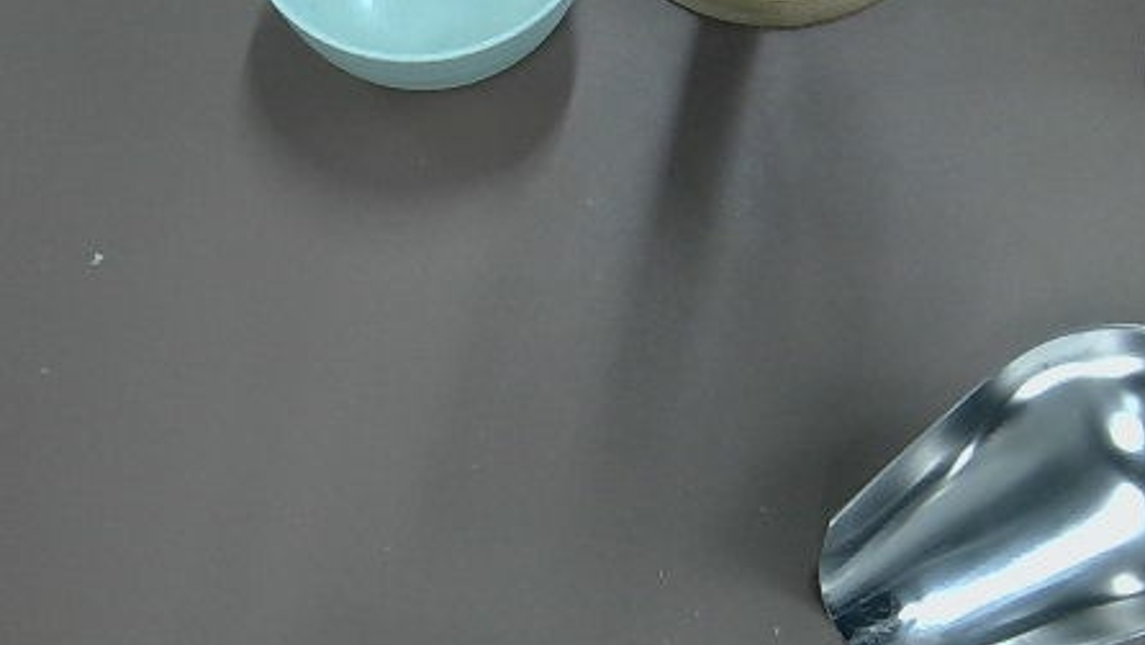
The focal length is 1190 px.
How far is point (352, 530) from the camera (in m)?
0.43
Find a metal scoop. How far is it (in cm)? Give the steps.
Pixel: (1100, 492)
Edges: (1030, 349), (1126, 637)
Size in the image = √((1126 - 1030)² + (637 - 349)²) = 304 px
Physical size ≈ 9.8 cm
Distance = focal length × physical size / size in the image = 1190 × 9.8 / 304 = 38.4 cm
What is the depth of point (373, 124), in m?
0.48
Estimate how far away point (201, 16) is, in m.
0.51
